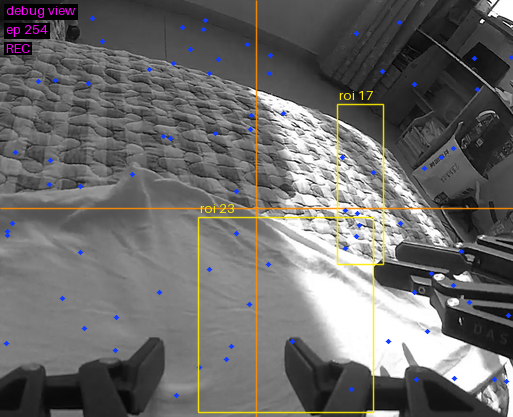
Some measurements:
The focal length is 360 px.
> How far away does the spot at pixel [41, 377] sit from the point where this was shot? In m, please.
0.075 metres.
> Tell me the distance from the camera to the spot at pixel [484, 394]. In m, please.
0.275 metres.
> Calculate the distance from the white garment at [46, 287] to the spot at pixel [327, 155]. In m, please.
0.341 metres.
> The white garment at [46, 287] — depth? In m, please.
0.151 metres.
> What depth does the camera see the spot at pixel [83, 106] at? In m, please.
0.275 metres.
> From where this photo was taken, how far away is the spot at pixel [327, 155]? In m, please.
0.418 metres.
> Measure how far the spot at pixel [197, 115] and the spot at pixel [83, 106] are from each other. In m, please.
0.112 metres.
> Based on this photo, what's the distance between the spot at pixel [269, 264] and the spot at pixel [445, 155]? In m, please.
1.872 metres.
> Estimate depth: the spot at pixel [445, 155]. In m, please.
1.754 metres.
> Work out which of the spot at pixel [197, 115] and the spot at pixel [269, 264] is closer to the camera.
The spot at pixel [269, 264].
